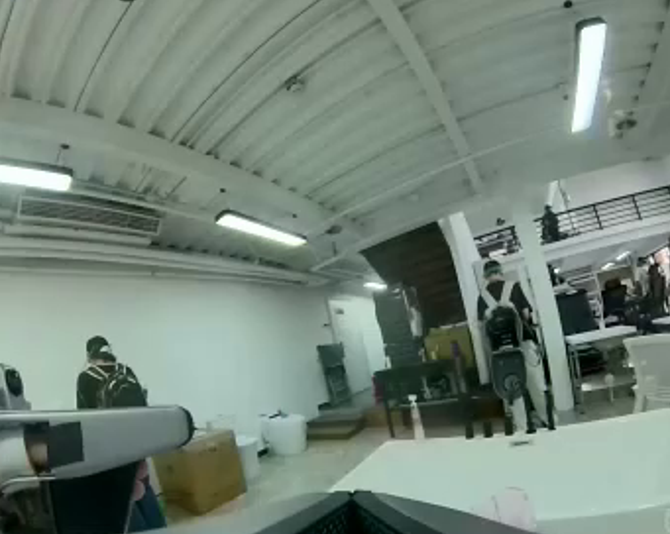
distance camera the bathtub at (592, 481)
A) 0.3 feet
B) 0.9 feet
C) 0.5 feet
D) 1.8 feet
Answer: D) 1.8 feet
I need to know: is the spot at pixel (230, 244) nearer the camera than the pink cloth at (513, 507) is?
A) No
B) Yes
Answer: A) No
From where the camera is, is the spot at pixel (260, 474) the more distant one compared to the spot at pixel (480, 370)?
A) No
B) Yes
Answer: A) No
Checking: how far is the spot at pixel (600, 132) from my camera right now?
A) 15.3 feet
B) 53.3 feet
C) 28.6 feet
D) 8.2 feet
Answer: D) 8.2 feet
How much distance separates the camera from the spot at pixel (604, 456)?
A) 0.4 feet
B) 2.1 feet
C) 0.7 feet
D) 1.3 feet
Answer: B) 2.1 feet
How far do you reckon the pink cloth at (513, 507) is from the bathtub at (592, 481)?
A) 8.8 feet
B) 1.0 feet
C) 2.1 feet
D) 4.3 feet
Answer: B) 1.0 feet
